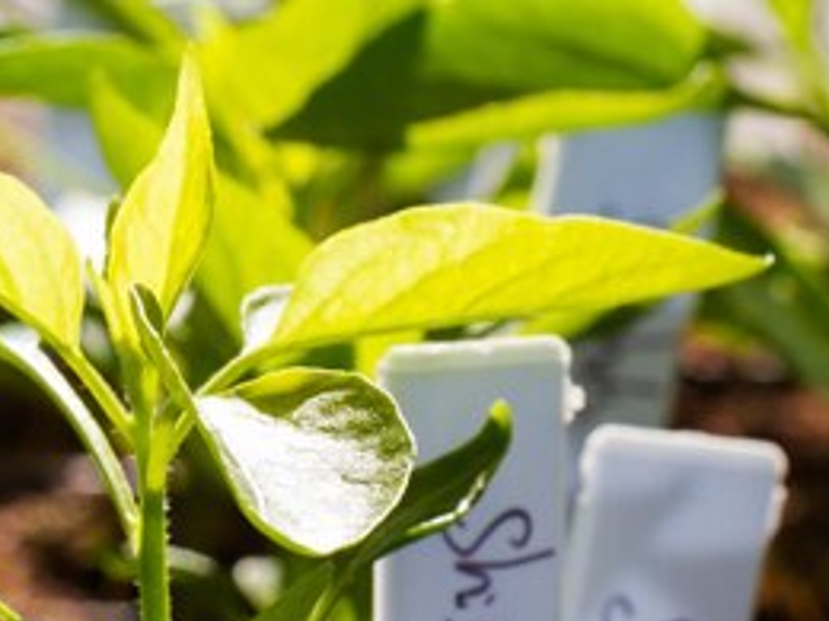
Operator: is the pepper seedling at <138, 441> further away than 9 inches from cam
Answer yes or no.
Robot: Yes.
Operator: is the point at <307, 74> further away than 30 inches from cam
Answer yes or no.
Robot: No.
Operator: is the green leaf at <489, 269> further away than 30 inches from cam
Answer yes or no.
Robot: No.
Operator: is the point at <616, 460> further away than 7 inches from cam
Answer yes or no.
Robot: Yes.
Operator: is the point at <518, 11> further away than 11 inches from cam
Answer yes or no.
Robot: Yes.
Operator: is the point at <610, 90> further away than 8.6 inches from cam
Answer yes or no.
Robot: Yes.
